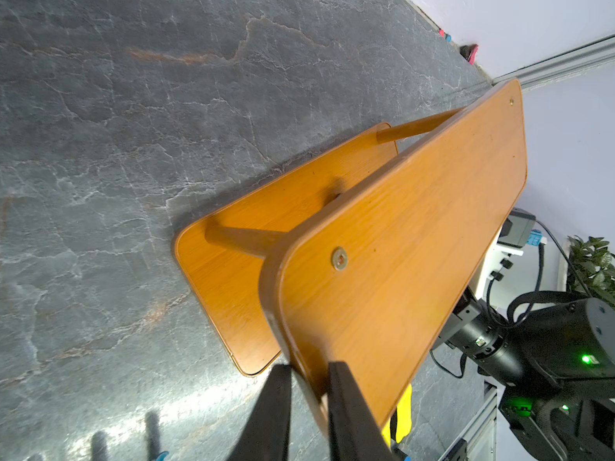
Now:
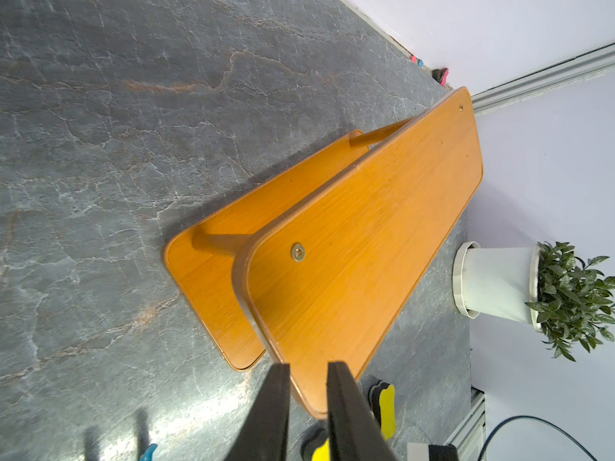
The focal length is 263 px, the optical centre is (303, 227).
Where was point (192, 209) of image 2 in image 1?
[204, 197]
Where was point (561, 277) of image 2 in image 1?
[593, 274]
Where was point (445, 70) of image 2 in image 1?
[474, 46]
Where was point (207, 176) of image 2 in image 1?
[221, 160]
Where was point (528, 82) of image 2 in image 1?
[565, 61]
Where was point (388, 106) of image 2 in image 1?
[414, 86]
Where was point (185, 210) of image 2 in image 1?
[196, 197]
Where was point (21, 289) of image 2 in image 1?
[16, 286]
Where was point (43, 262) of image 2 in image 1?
[40, 255]
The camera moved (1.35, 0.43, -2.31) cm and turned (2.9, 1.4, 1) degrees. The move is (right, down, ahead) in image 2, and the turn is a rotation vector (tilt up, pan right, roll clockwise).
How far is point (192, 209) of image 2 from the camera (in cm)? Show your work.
Match in image 1: (204, 197)
Lens distortion: small
Corrected for the turn = (204, 197) rotated by (-2.9, -1.4, -1) degrees = (197, 212)
Shift in x = 197 - 192 = 5 px, too small to triangulate
Depth by eye ≈ 22.8 cm
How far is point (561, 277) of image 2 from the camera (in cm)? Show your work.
Match in image 1: (593, 274)
Lens distortion: small
Corrected for the turn = (593, 274) rotated by (-2.9, -1.4, -1) degrees = (583, 281)
Shift in x = 583 - 561 = 22 px
Pixels from centre = 583 - 303 = 280 px
Depth = (focal length × move right - pixels from centre × move ahead) / shift = (263 × 1.35 - 280 × (-2.31)) / 22 = (355.05 - (-646.8)) / 22 = 1001.85 / 22 = 45.5 cm
